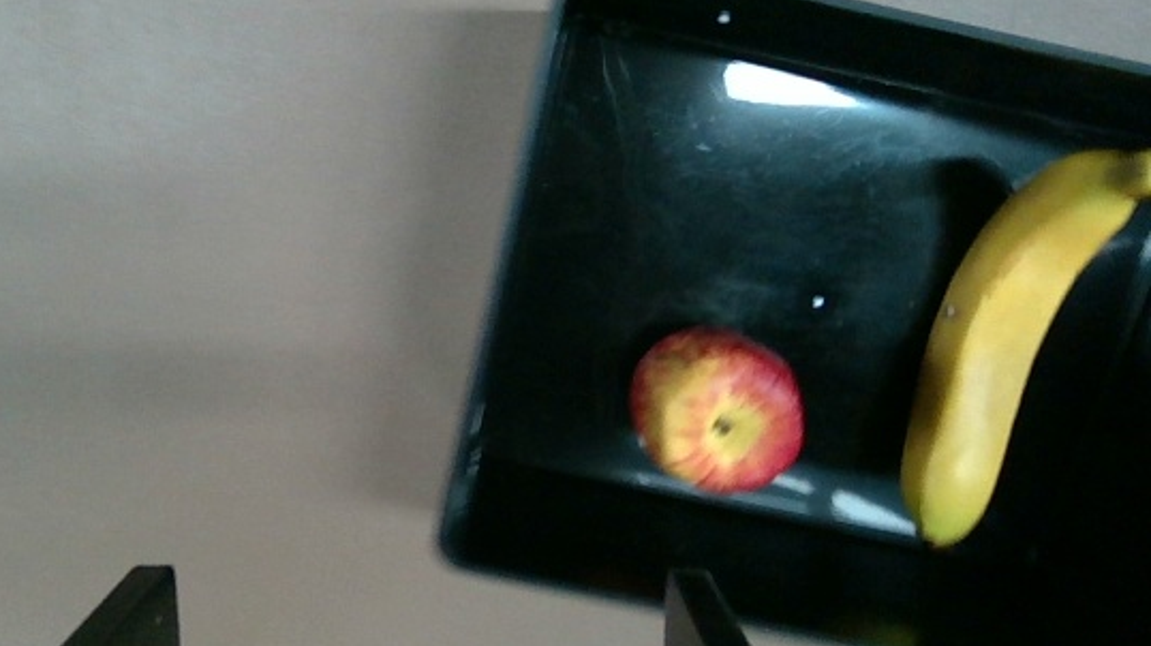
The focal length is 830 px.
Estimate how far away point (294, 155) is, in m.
0.398
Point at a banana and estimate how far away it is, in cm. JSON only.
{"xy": [1010, 285], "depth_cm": 35.4}
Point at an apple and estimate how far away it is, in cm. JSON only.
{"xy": [715, 403], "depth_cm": 34.8}
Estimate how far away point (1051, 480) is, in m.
0.416
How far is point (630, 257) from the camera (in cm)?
40.2
